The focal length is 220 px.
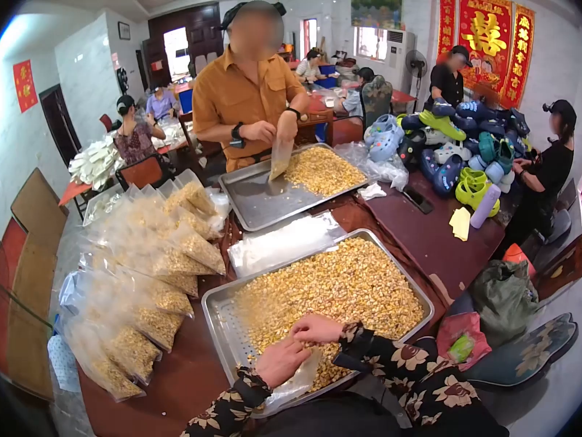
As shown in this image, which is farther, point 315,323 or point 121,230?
point 121,230

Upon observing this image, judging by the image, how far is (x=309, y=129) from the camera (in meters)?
1.45

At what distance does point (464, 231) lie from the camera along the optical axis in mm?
760

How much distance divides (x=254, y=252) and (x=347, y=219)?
0.37m

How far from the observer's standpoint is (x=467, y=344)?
2.300 feet

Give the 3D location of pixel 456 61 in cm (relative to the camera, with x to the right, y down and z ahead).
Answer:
(155.9, -146.4, 128.0)

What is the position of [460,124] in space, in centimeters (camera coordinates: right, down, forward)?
(92.2, -49.9, 87.9)

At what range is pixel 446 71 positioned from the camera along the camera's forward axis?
1452 millimetres

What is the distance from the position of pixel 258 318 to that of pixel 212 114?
32.08 inches

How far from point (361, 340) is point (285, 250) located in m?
0.41

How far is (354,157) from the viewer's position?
113.2cm

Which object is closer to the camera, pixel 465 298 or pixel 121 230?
pixel 121 230

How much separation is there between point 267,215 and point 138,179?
1.69m

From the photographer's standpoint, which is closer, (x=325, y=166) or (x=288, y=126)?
(x=288, y=126)

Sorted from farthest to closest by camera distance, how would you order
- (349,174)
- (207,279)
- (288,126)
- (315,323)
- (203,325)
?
(349,174) → (288,126) → (207,279) → (203,325) → (315,323)

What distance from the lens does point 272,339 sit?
536 mm

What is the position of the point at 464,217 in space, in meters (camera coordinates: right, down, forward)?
(0.804, 0.005, 0.811)

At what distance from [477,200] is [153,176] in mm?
2322

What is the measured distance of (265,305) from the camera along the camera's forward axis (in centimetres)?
58.3

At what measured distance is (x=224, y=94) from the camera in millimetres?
788

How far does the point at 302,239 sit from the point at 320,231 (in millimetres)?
78

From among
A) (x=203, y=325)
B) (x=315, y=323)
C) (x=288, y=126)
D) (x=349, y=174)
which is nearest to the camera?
(x=315, y=323)

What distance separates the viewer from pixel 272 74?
0.85 m
